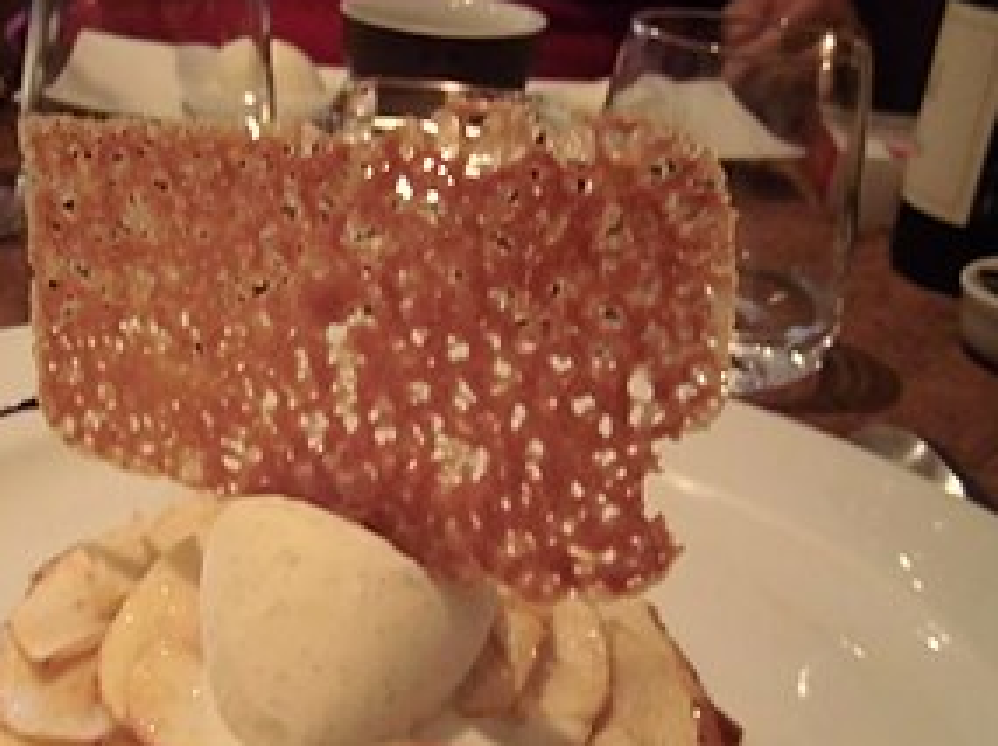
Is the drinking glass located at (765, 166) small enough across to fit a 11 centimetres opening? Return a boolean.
true
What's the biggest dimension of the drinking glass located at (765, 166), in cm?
Around 9.3 centimetres long.
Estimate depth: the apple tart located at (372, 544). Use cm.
It's 33.3 centimetres away.
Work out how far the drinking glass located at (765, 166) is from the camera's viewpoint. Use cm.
Close to 49.4 centimetres.
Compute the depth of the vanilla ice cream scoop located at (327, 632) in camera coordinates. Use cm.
Somewhere near 33.1 centimetres.
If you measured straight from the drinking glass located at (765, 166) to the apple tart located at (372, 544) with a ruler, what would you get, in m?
Roughly 0.212 metres.
